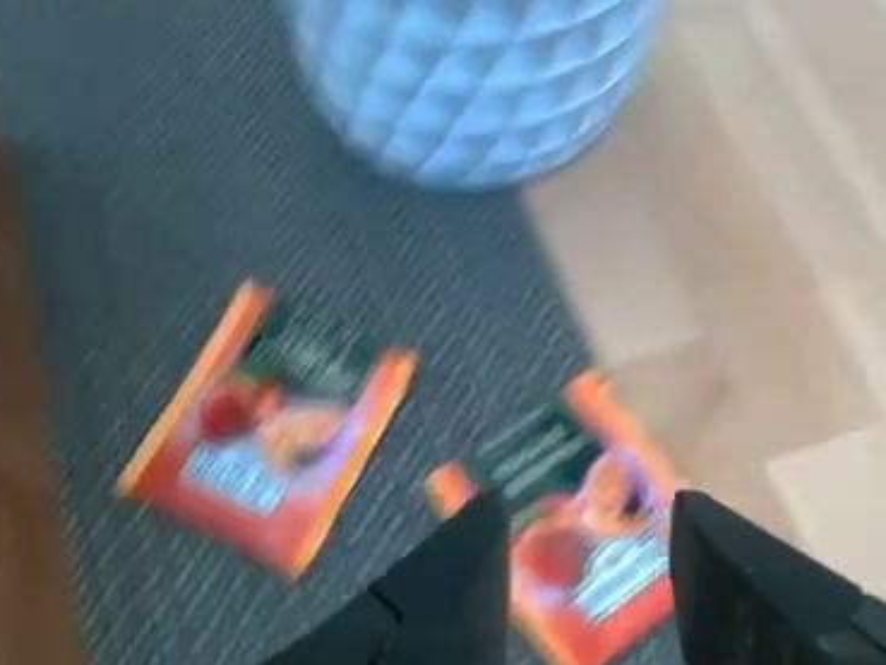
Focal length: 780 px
> Is the orange-red sachet near [572, 526] on the gripper's line, within 3 centimetres?
no
> How far past the fingertips, in the pointing direction, is the orange-red sachet near [572, 526], in centimeters?
about 11.6 centimetres
